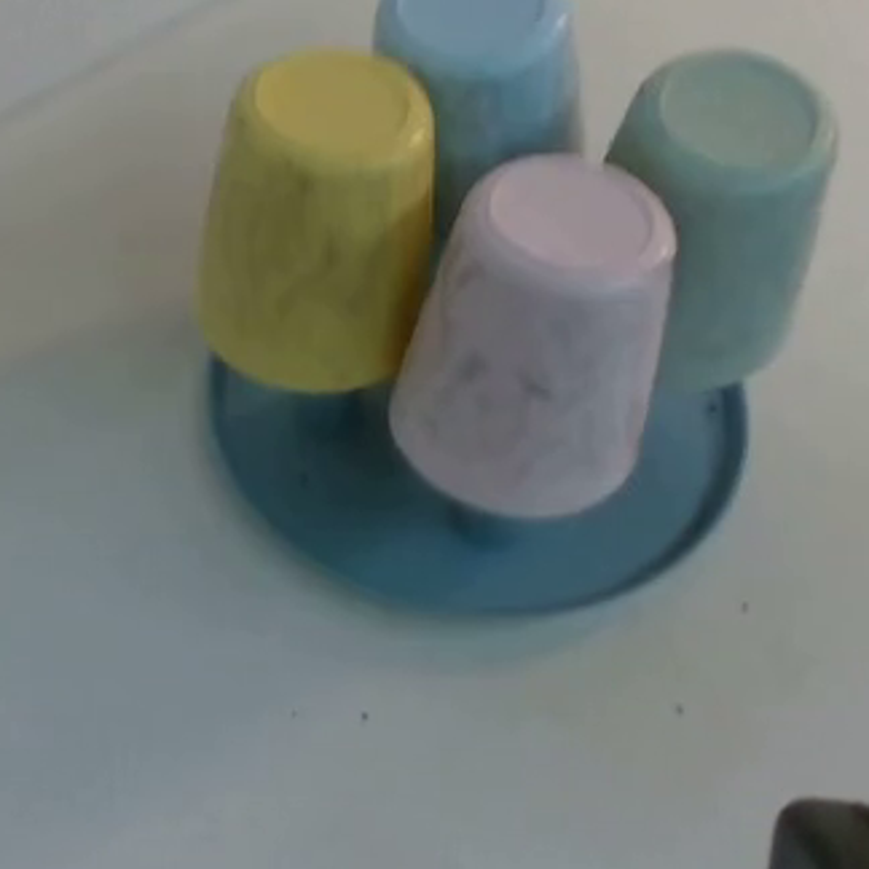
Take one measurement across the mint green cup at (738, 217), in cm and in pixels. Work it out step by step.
Real size: about 9.9 cm
Opposite edges: (702, 55), (770, 358)
Size in pixels = sqrt((770 - 702)^2 + (358 - 55)^2) = 311 px
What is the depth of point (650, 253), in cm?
42.7
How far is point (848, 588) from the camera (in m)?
0.540
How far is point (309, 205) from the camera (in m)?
0.442
